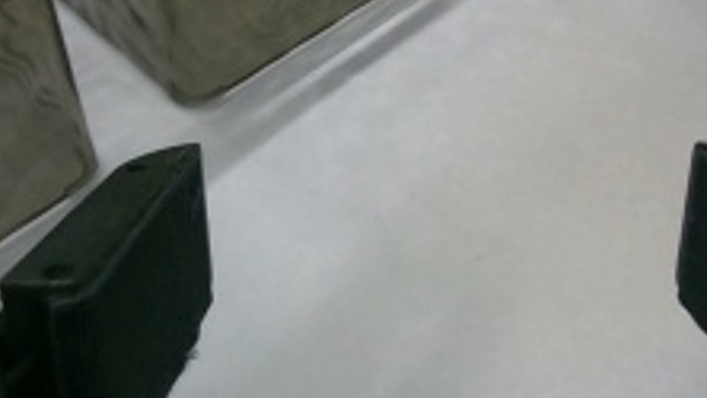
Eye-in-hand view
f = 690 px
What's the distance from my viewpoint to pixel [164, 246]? 8.3 centimetres
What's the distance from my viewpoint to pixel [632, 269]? 21.0 centimetres
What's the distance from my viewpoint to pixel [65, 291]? 6.6 centimetres
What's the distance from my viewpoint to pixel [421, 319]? 19.4 centimetres
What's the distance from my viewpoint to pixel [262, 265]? 19.9 centimetres
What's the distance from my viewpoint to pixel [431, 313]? 19.6 centimetres
